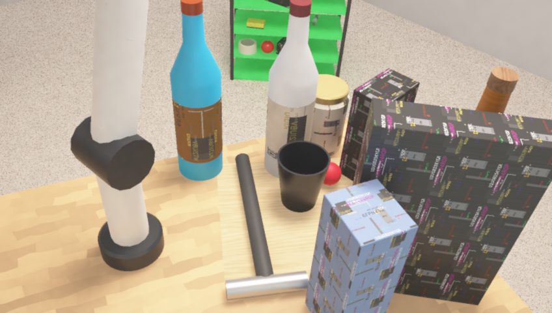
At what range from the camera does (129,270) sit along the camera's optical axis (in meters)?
0.672

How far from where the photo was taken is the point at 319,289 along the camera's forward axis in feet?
1.951

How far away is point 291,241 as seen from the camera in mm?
734

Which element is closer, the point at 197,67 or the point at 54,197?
the point at 197,67

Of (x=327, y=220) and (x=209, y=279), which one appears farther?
(x=209, y=279)

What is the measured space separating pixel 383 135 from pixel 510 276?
1.590 metres

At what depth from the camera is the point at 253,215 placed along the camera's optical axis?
735mm

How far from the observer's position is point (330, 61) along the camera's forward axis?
104.45 inches

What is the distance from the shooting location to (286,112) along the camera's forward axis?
2.448 feet

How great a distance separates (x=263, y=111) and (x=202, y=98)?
1816 mm

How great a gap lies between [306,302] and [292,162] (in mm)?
232

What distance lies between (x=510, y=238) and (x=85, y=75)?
2.541m

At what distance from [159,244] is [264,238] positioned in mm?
149

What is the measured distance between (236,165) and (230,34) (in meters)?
1.845

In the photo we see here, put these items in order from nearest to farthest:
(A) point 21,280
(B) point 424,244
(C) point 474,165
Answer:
(C) point 474,165, (B) point 424,244, (A) point 21,280

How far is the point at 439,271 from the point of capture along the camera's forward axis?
633mm

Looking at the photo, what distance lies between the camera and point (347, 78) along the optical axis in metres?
2.816

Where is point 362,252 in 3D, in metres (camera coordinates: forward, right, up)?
(0.476, 0.084, -0.093)

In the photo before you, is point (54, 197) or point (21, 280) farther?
point (54, 197)

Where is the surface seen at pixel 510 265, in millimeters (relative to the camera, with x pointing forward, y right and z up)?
(1859, 897, -414)

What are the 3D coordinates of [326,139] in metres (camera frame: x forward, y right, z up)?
(0.851, 0.088, 0.029)

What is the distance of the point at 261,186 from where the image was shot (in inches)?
32.29

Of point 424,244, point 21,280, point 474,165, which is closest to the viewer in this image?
point 474,165
